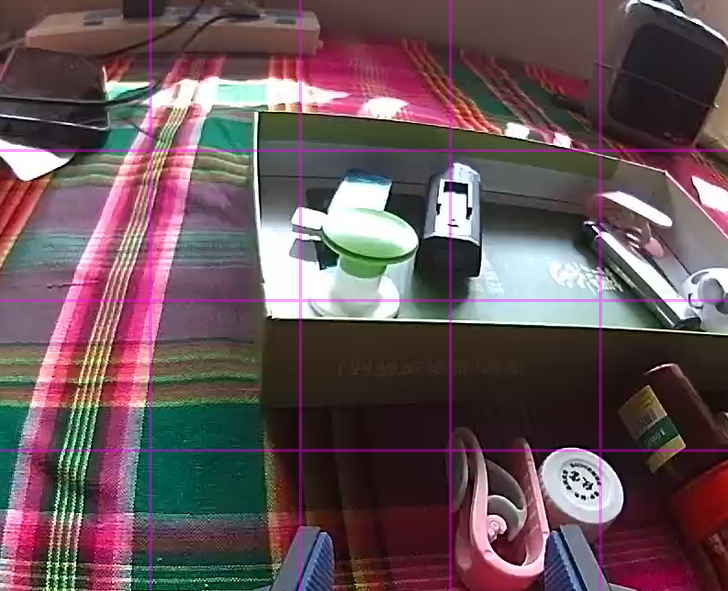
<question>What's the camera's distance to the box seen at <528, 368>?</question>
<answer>Roughly 18 centimeters from the viewpoint.</answer>
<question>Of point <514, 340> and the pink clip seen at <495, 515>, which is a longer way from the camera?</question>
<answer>Point <514, 340>, it's more distant.</answer>
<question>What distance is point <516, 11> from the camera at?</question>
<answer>Around 57 centimeters.</answer>
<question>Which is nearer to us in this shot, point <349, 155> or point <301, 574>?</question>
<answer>Point <301, 574>, by the look of it.</answer>
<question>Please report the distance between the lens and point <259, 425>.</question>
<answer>I'd estimate 16 centimeters.</answer>
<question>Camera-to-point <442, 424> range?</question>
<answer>Somewhere near 18 centimeters.</answer>
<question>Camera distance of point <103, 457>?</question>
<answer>The camera is 15 centimeters from point <103, 457>.</answer>
